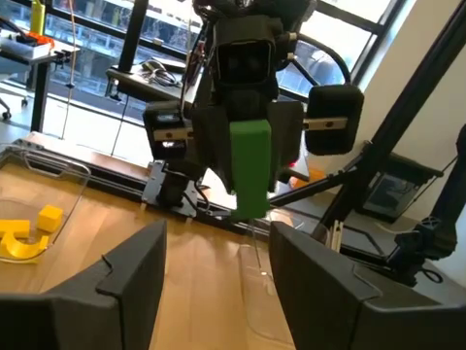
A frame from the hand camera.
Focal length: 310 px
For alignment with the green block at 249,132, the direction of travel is right.
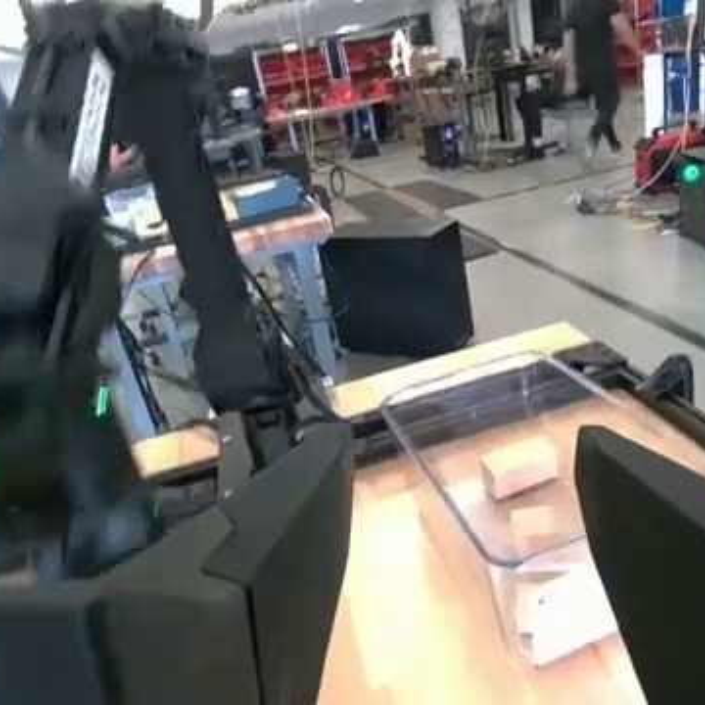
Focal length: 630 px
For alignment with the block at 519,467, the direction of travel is right.
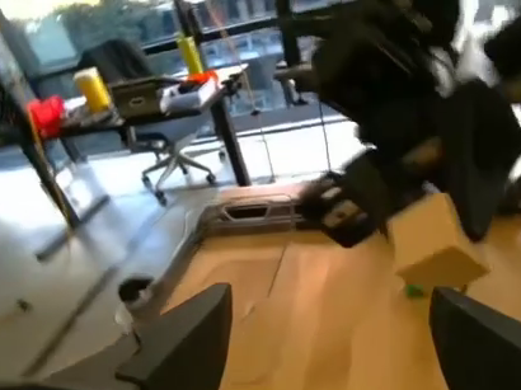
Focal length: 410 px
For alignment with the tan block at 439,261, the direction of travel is right.
